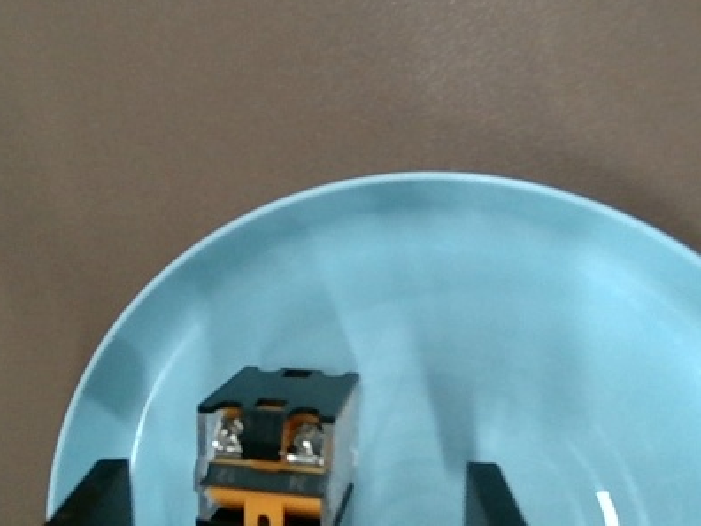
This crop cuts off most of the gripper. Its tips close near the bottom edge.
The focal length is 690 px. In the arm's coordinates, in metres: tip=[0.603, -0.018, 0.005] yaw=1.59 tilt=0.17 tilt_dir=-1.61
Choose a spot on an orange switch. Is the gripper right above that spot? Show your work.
Orange switch: pixel (278, 482)
Spot straight below the gripper: (297, 509)
Offset right in the picture: about 0.001 m
Offset up in the picture: about 0.016 m
Picture right, in the arm's axes = (cos(yaw), sin(yaw)) = (cos(1.59), sin(1.59)) = (-0.019, 1.000)
Picture up, in the arm's axes = (-sin(yaw), cos(yaw)) = (-1.000, -0.019)
Move = offset right * picture right + offset up * picture up = 0.001 * (-0.019, 1.000) + 0.016 * (-1.000, -0.019) = (-0.016, 0.001) m
Goal = tip + move = (0.603, -0.018) + (-0.016, 0.001) = (0.587, -0.017) m
Distance to move = sqrt((-0.016)^2 + 0.001^2) = 0.016 m
Lined up (within 0.02 m)? 0.016 < 0.02, so yes
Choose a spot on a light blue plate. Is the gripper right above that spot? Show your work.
Light blue plate: pixel (600, 351)
Spot straight below the gripper: (297, 509)
Offset right in the picture: about 0.070 m
Offset up in the picture: about 0.039 m
Picture right, in the arm's axes = (cos(yaw), sin(yaw)) = (cos(1.59), sin(1.59)) = (-0.019, 1.000)
Picture up, in the arm's axes = (-sin(yaw), cos(yaw)) = (-1.000, -0.019)
Move = offset right * picture right + offset up * picture up = 0.070 * (-0.019, 1.000) + 0.039 * (-1.000, -0.019) = (-0.040, 0.069) m
Goal = tip + move = (0.603, -0.018) + (-0.040, 0.069) = (0.563, 0.051) m
Distance to move = sqrt((-0.040)^2 + 0.069^2) = 0.080 m
Lined up (within 0.02 m)? 0.080 >= 0.02, so no
